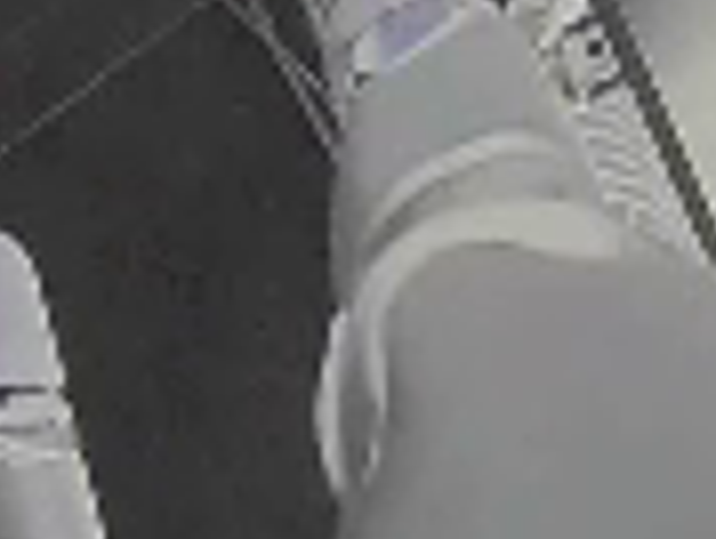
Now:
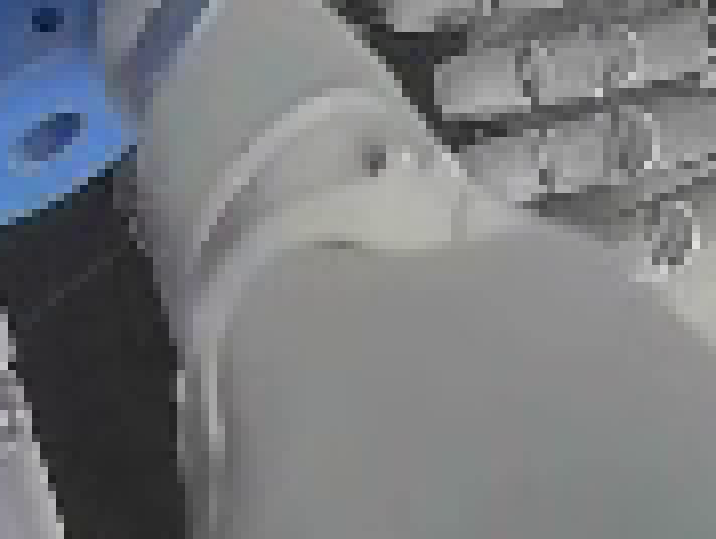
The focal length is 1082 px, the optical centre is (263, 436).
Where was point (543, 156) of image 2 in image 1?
out of view
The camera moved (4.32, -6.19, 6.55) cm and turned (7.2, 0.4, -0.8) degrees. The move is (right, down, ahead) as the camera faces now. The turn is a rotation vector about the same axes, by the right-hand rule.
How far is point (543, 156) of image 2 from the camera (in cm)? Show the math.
Match in image 1: out of view, so can't triangulate
Depth by eye ≈ 29.5 cm
